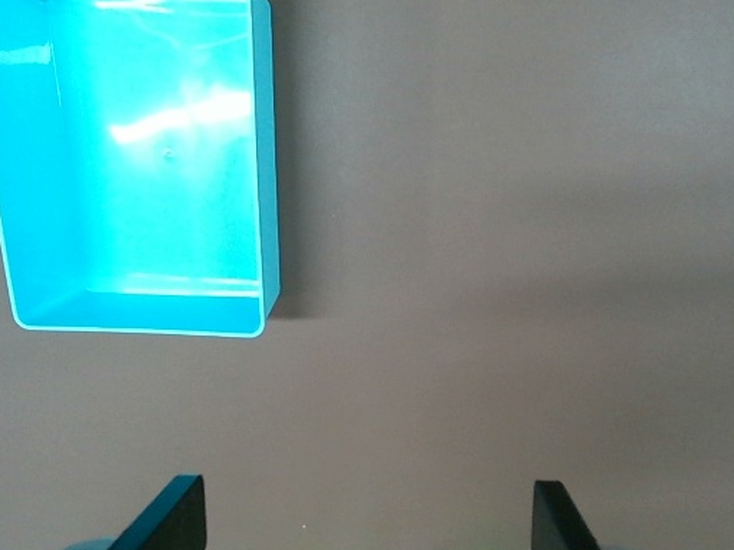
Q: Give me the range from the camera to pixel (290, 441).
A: Approximately 0.666m.
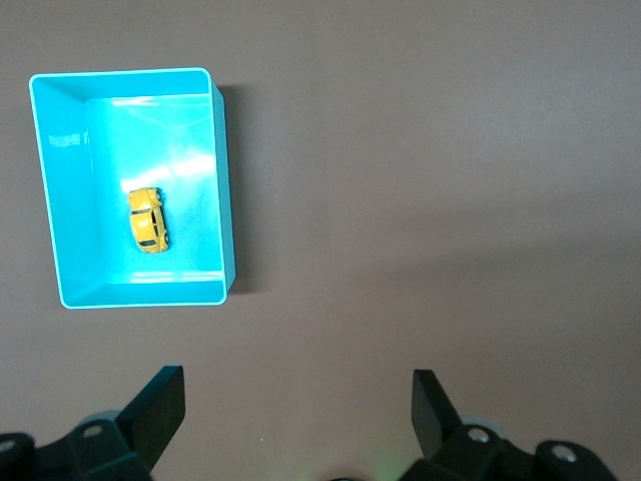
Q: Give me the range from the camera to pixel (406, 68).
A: Approximately 0.601m.
